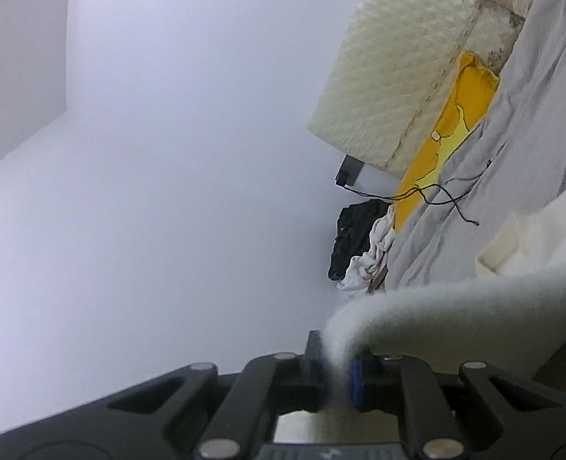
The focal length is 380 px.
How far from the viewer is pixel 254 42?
1442mm

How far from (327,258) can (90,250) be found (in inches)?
44.28

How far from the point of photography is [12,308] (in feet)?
3.986

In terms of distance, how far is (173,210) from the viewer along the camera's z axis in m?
1.796

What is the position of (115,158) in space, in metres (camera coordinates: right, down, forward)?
(-0.912, -0.385, 1.893)

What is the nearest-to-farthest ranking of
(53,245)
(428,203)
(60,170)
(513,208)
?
(513,208) → (428,203) → (53,245) → (60,170)

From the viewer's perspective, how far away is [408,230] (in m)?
1.113

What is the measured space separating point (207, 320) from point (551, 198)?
1302mm

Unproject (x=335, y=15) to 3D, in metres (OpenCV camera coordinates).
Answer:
(0.172, -0.812, 1.268)

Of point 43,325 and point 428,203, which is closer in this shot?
point 428,203

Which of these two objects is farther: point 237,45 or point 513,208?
point 237,45

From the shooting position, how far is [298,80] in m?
1.499

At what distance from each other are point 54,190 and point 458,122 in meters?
1.771

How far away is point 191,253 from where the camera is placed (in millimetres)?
1680

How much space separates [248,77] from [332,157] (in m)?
0.527

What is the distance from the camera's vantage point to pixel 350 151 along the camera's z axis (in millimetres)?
1553

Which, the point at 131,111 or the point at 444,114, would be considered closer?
the point at 444,114

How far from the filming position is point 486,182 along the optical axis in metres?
0.822

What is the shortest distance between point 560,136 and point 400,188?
0.882 meters

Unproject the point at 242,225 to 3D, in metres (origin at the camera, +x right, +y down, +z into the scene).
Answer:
(-0.201, -0.021, 1.871)

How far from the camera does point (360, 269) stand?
153.3cm

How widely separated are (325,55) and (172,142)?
2.987 feet

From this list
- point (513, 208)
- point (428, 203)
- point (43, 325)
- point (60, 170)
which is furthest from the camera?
point (60, 170)
